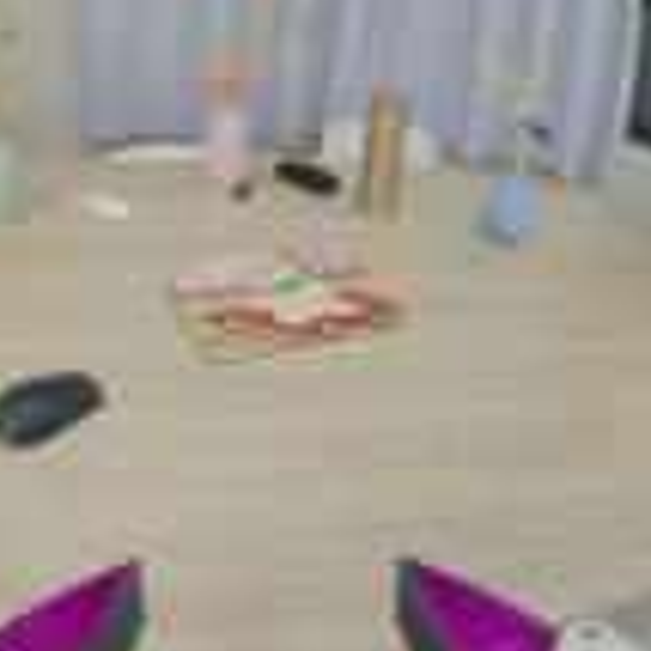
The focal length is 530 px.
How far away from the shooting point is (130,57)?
4.025ft

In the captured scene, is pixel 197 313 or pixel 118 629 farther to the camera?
pixel 197 313

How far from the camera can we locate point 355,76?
1384 mm

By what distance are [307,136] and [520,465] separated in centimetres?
126.2

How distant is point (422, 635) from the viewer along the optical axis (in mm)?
120

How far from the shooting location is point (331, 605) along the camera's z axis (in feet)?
1.067

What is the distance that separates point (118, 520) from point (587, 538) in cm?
38.7

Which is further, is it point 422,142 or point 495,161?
point 495,161

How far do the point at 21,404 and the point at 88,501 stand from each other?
107mm

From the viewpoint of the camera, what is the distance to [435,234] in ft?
2.821

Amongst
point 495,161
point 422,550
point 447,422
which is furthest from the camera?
point 495,161

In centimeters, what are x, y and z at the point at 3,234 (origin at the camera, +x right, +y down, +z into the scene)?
(-49.4, -15.3, 71.1)

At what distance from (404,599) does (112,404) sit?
378 mm

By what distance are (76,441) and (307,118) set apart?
4.042 feet

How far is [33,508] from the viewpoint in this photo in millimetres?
346

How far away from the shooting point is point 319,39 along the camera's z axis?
1.310 meters

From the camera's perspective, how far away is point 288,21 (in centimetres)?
121.6

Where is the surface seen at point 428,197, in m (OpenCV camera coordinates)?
(0.204, -0.250, 1.008)

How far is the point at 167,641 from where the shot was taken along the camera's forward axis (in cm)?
28.4

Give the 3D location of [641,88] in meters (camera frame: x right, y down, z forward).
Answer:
(1.258, -0.949, 1.647)

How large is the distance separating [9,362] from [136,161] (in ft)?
2.187

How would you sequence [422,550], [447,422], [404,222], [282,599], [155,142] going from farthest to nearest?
[155,142] > [404,222] > [447,422] > [422,550] > [282,599]

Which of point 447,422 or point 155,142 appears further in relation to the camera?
point 155,142
